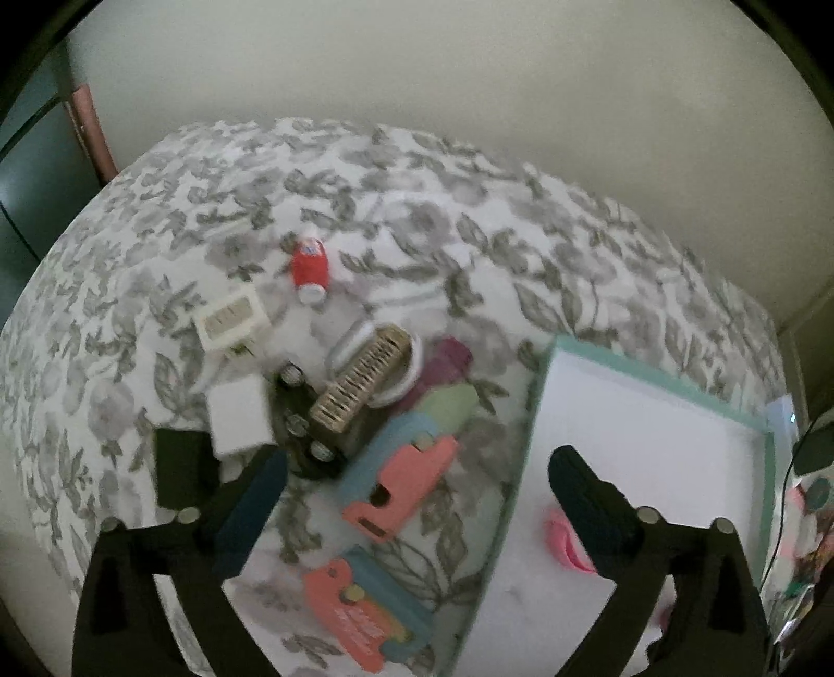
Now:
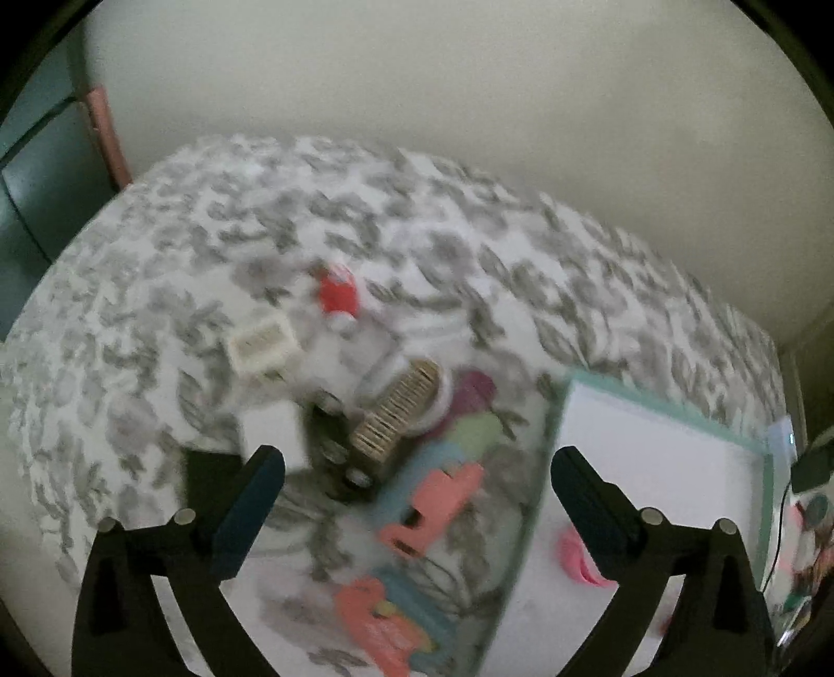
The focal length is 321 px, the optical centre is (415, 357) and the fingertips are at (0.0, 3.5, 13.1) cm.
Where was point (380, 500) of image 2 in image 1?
[346, 476]
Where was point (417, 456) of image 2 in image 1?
[386, 429]
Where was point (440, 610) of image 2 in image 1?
[415, 596]
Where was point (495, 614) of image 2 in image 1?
[475, 600]
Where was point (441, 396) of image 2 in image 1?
[412, 365]
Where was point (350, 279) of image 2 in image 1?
[321, 251]
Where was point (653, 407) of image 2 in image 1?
[646, 379]
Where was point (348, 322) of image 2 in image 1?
[318, 294]
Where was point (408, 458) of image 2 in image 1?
[377, 431]
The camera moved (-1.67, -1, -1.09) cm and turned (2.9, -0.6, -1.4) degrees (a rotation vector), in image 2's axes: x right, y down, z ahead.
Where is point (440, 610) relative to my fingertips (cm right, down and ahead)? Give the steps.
Same point in image 1: (415, 596)
Lens distortion: too large to triangulate
Estimated depth ≈ 14.9 cm
Right of the camera ≈ 1.5 cm
Down from the camera ≈ 15.3 cm
Offset = (right, down, depth) - fingertips = (1.5, 15.3, 14.9) - (0.0, 3.5, 13.1) = (1.5, 11.8, 1.8) cm
Would the fingertips close on that exact spot? no
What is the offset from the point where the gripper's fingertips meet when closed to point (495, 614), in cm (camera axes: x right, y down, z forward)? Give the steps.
Same point in image 1: (475, 600)
Lens distortion: too large to triangulate
Estimated depth ≈ 14.8 cm
Right of the camera ≈ 5.0 cm
Down from the camera ≈ 16.1 cm
Offset = (right, down, depth) - fingertips = (5.0, 16.1, 14.8) - (0.0, 3.5, 13.1) = (5.0, 12.6, 1.7) cm
Would the fingertips close on that exact spot? no
